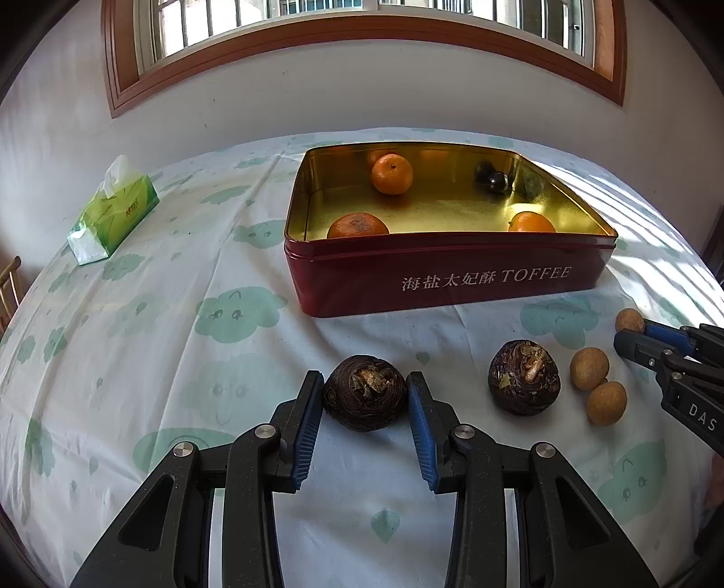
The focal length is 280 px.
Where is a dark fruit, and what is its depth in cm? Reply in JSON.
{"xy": [365, 392], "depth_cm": 10.7}
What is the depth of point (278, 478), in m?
0.06
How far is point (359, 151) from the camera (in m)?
0.25
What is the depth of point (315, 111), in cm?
53.6
